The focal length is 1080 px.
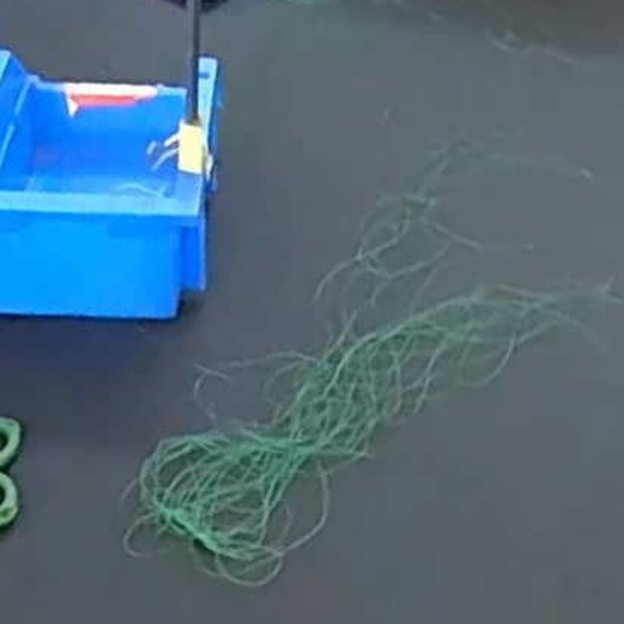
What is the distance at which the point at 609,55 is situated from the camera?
2.562 feet

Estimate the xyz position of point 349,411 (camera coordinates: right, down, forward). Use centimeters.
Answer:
(1.8, 4.7, 51.0)

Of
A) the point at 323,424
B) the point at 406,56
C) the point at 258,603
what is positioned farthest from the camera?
the point at 406,56

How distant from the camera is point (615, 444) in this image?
52.5cm

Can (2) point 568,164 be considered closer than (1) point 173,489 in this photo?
No

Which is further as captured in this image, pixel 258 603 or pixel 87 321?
pixel 87 321

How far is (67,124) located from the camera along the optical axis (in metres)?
0.636

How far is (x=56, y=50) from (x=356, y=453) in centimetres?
43.5

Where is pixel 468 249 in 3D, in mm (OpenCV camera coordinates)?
(88, -35, 608)

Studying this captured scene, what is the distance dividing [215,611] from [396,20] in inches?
20.41

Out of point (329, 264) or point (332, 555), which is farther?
point (329, 264)

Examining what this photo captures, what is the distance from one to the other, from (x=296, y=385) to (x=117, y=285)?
99 millimetres

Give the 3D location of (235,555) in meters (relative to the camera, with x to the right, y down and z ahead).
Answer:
(-0.032, 0.101, 0.447)

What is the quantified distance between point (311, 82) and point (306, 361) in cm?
27.3

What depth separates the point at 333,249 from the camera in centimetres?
59.4

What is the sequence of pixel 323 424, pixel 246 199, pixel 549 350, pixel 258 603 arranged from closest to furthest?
pixel 258 603 → pixel 323 424 → pixel 549 350 → pixel 246 199

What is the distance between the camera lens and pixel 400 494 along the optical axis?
0.478 meters

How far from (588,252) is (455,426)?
0.164 metres

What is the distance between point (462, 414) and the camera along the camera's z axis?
517 millimetres

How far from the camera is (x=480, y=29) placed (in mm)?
801

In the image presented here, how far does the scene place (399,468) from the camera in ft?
1.600

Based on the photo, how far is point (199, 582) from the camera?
436mm

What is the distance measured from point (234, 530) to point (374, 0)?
1.667ft
